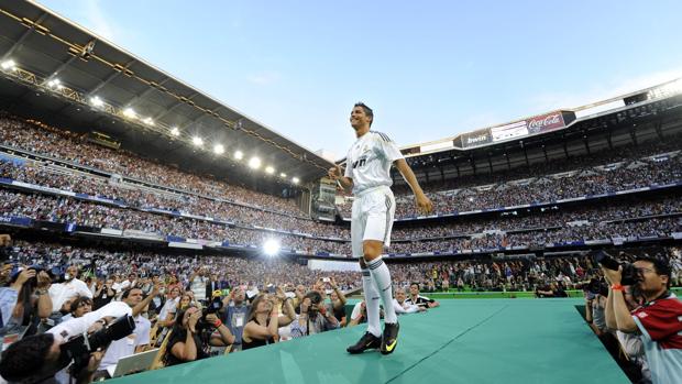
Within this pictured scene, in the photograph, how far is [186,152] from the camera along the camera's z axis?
28.5 metres

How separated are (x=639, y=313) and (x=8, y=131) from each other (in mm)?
30089

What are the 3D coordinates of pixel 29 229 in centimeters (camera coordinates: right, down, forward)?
(-1924, 231, 1748)

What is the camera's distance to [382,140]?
2729 mm

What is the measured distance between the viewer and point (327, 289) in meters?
29.9

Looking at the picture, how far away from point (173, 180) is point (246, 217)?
7.85 m

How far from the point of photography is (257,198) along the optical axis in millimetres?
34719

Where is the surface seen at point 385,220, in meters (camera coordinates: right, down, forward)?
(0.39, 0.25, 2.47)

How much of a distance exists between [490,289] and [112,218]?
1081 inches

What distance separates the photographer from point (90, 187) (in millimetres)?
20375

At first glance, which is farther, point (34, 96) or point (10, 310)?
point (34, 96)

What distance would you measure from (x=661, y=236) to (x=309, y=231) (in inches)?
1272

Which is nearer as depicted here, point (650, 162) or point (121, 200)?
point (121, 200)

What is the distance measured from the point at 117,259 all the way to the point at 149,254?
7.96 feet

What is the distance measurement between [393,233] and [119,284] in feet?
103

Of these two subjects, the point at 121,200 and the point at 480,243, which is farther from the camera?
the point at 480,243

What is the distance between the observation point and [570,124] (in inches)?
1081

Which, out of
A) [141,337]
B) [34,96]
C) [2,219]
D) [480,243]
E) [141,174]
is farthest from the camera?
[480,243]

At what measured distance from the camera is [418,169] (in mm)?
39750

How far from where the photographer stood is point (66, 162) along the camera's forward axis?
20484 millimetres

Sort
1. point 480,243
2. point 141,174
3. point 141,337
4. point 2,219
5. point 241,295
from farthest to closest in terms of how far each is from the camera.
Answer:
1. point 480,243
2. point 141,174
3. point 2,219
4. point 241,295
5. point 141,337

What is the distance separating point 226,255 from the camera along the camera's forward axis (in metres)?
27.6

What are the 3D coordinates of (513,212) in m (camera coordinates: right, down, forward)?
(19.71, 2.39, 32.44)
